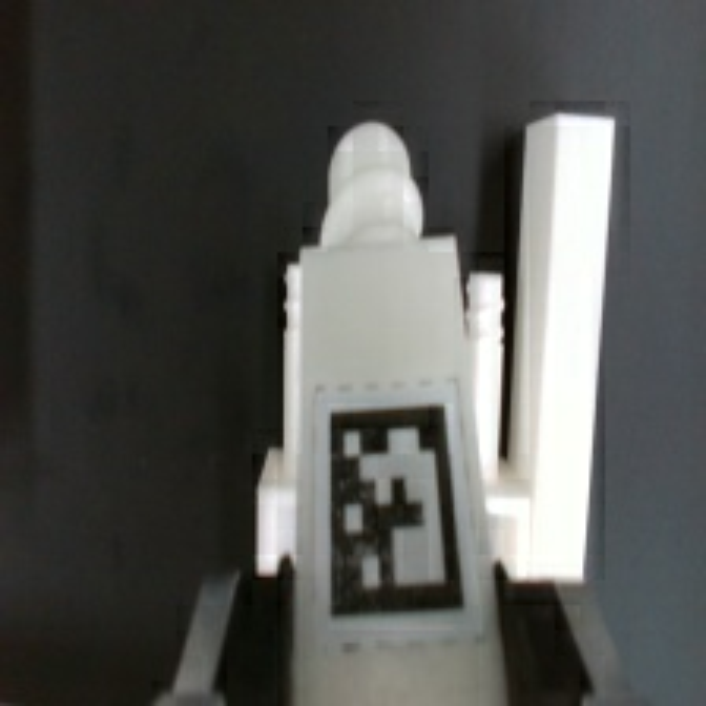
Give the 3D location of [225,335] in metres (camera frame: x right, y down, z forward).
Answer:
(-0.055, -0.003, 0.205)

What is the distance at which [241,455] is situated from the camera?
0.21m

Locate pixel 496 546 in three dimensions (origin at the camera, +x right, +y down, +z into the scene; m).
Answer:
(0.059, 0.047, 0.211)

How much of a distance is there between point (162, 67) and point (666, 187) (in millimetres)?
206

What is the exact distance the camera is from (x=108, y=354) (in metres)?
0.20

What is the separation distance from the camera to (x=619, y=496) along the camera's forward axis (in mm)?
218

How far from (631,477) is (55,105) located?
0.829ft

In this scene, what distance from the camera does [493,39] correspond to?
7.83 inches

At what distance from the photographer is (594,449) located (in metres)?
0.22

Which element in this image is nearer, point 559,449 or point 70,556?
point 559,449

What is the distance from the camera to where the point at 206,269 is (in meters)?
0.20

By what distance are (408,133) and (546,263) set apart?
0.06 metres

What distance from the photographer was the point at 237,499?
211mm

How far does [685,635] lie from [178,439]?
0.23 metres

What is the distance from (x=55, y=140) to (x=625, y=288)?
233 millimetres

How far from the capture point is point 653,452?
0.22m

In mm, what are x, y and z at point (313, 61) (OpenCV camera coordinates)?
(-18, -64, 197)

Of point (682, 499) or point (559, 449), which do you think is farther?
point (682, 499)

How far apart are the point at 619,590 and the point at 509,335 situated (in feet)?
0.28

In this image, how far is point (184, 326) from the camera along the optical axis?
20.4cm
